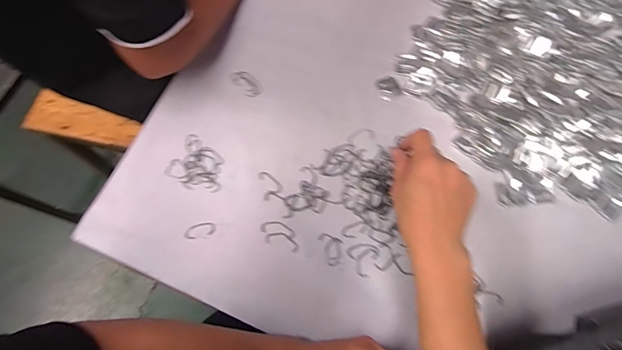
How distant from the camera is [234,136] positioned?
51.7 cm

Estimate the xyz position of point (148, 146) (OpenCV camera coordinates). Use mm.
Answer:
(-220, -39, 508)

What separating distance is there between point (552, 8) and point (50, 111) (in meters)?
0.871

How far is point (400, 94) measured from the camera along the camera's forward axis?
523 mm

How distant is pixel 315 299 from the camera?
0.438m

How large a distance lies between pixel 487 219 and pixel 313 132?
24.7 centimetres

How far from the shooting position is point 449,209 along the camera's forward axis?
0.316m

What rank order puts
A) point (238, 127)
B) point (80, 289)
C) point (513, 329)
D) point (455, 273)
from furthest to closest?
1. point (80, 289)
2. point (238, 127)
3. point (513, 329)
4. point (455, 273)

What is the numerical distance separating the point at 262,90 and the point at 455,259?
1.164ft

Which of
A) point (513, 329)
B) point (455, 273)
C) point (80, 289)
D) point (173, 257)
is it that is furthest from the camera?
point (80, 289)

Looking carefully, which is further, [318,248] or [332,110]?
[332,110]

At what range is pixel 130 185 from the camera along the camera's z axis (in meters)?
0.490

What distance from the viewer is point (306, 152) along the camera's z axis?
50.2 cm

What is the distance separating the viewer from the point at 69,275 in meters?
1.192

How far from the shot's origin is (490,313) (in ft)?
1.392

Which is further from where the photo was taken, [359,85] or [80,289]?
[80,289]

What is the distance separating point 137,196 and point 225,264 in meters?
0.149

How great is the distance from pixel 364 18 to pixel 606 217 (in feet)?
1.379

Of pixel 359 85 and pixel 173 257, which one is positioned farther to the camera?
pixel 359 85

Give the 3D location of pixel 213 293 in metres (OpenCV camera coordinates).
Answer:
(-0.113, 0.137, 0.440)

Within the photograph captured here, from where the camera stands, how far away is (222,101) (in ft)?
1.751

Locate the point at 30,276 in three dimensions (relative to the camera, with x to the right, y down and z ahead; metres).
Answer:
(-0.885, 0.320, 1.202)

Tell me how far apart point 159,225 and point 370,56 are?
37.2 cm
